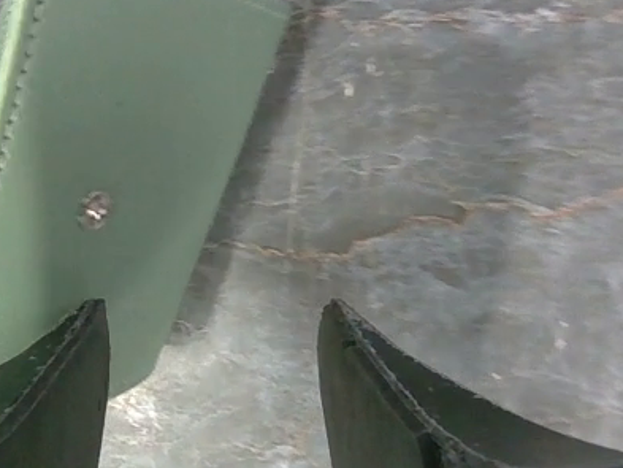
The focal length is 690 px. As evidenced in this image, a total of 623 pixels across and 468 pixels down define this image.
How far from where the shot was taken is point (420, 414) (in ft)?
0.287

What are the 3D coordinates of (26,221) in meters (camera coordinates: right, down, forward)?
(-0.054, -0.002, 0.123)

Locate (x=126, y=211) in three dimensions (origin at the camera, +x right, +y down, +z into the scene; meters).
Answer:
(-0.041, -0.005, 0.147)

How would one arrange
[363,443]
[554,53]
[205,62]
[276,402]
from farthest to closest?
1. [276,402]
2. [554,53]
3. [205,62]
4. [363,443]

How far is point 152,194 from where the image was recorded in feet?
0.502

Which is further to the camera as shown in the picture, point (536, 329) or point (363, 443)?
point (536, 329)

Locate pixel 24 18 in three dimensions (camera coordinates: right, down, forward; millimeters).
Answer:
(-47, -35, 107)

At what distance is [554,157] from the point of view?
17.6cm

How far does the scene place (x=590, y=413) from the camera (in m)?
0.185

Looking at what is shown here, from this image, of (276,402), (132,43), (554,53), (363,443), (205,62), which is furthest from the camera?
(276,402)

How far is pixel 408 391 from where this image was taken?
95 mm

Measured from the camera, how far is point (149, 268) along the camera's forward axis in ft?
0.541

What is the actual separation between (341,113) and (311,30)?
2.3cm

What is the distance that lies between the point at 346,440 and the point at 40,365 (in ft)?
0.172

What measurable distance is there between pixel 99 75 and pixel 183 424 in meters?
0.118

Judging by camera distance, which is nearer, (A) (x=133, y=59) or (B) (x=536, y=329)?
(A) (x=133, y=59)

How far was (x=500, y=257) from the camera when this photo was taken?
182 mm

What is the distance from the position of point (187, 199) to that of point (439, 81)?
0.228ft

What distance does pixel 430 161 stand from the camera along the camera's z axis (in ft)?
0.591

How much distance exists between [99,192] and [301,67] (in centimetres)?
6.9

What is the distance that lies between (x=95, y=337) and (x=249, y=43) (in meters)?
0.078

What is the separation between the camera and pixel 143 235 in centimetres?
15.6

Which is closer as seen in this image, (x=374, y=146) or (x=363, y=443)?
(x=363, y=443)
